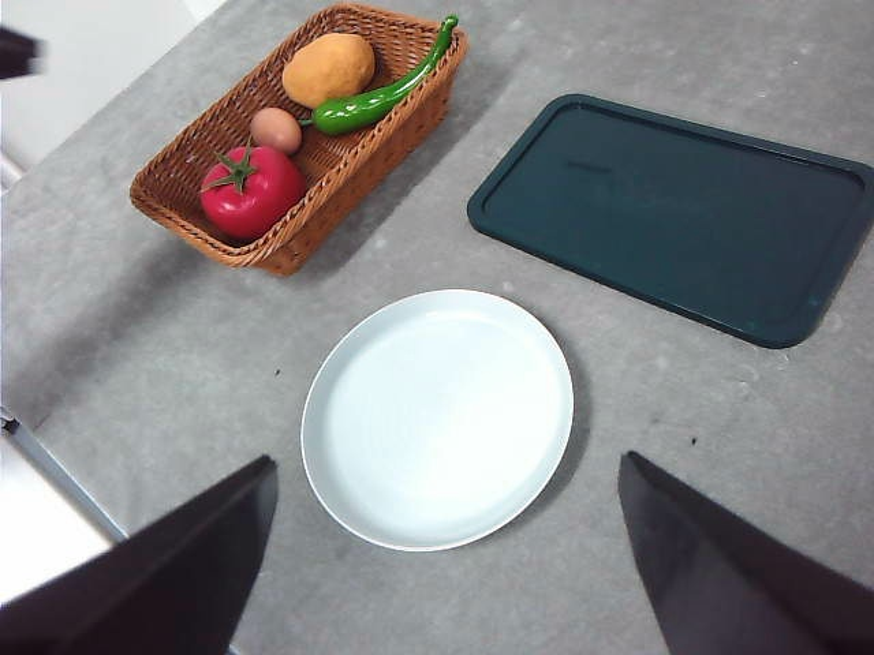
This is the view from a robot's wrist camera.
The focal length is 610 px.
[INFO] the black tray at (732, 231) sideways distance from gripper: 200 millimeters right.
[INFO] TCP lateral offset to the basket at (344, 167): 83 millimeters left.
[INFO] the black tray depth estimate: 435 millimeters.
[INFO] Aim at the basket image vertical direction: Up.
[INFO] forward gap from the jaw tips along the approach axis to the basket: 404 millimeters.
